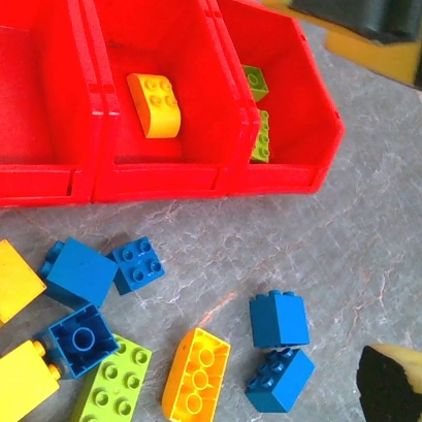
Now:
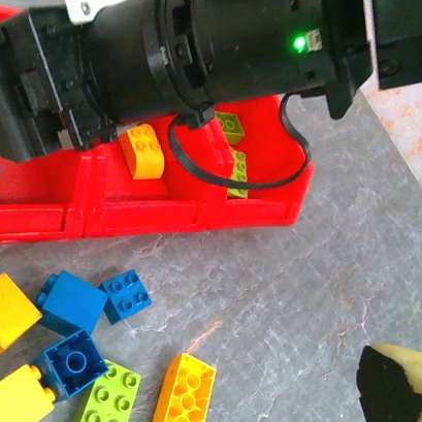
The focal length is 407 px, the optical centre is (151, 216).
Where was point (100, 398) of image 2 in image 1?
[108, 375]
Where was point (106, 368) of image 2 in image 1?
[116, 346]
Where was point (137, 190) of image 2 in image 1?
[151, 150]
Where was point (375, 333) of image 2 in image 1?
[392, 307]
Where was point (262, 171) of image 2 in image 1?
[287, 133]
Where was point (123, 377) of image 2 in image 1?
[133, 353]
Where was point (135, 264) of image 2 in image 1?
[147, 230]
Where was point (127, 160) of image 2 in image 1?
[140, 117]
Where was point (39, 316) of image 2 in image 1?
[43, 287]
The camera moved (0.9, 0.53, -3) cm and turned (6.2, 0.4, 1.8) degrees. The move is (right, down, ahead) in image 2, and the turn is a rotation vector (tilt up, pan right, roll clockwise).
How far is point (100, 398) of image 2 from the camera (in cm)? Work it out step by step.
Same point in image 1: (108, 375)
Lens distortion: small
Without the rotation = (108, 375) rotated by (-6.2, -0.4, -1.8) degrees = (109, 430)
Shift in y = 430 - 398 = 32 px
Pixels from centre = 430 - 216 = 214 px
Depth = (focal length * move down - pixels from centre * move ahead) / shift = (407 * 0.53 - 214 * (-3)) / 32 = (215.71 - (-642)) / 32 = 857.71 / 32 = 26.8 cm
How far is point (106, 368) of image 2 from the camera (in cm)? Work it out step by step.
Same point in image 1: (116, 346)
Lens distortion: small
Without the rotation = (116, 346) rotated by (-6.2, -0.4, -1.8) degrees = (117, 398)
Shift in y = 398 - 368 = 30 px
Pixels from centre = 398 - 216 = 182 px
Depth = (focal length * move down - pixels from centre * move ahead) / shift = (407 * 0.53 - 182 * (-3)) / 30 = (215.71 - (-546)) / 30 = 761.71 / 30 = 25.4 cm
